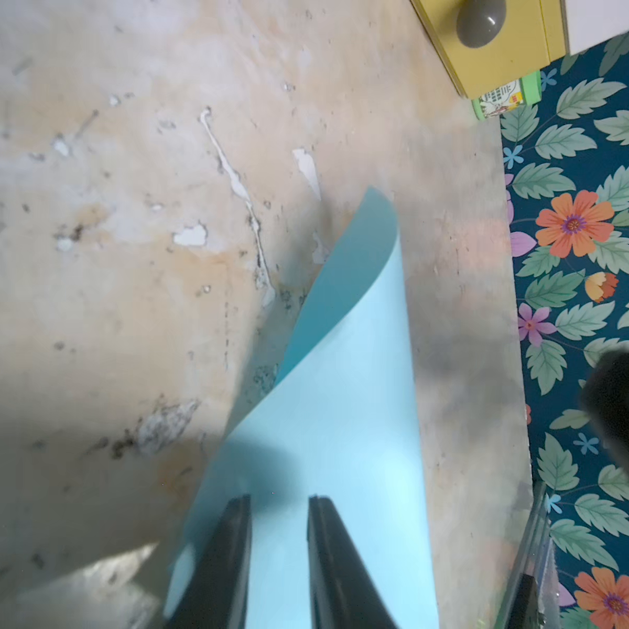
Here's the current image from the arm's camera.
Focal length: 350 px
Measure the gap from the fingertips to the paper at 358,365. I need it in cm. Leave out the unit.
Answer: 5.0
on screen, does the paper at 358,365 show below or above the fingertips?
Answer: above
